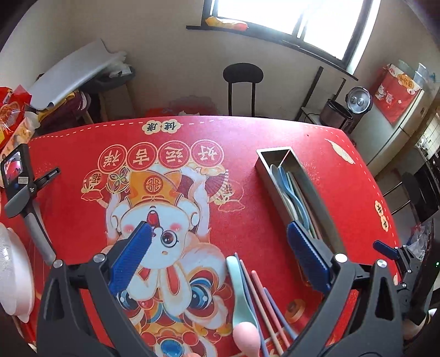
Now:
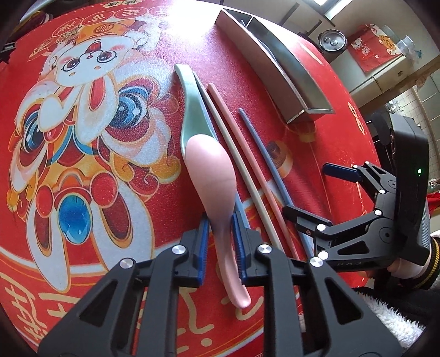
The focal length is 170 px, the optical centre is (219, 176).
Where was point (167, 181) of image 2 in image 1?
[225, 335]
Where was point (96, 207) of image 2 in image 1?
[186, 345]
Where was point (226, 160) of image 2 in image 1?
[256, 336]
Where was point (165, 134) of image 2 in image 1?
[224, 312]
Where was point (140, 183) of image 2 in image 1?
[211, 336]
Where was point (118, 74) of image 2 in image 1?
[184, 264]
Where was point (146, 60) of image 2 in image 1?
[204, 249]
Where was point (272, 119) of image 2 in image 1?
[295, 283]
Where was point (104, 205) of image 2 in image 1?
[191, 345]
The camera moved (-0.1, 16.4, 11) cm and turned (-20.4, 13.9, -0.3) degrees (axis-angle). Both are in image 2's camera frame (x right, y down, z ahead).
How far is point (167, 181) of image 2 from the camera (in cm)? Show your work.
In image 1: (225, 335)
Lens distortion: too large to triangulate
Depth by eye ≈ 13.2 cm
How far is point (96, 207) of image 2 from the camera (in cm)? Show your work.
In image 1: (186, 345)
Lens distortion: too large to triangulate
Depth by eye ≈ 10.4 cm
